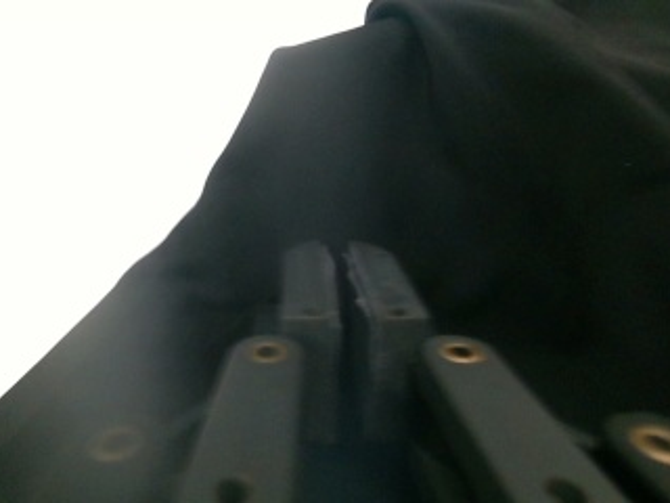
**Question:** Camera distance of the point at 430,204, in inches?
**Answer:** 5.8 in

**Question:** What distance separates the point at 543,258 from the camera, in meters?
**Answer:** 0.140 m

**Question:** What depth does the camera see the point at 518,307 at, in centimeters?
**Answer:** 13.8 cm

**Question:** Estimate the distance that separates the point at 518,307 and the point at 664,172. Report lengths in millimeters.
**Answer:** 52 mm

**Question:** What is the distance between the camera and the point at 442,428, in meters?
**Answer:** 0.064 m

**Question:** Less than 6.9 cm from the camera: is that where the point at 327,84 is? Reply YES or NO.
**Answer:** NO

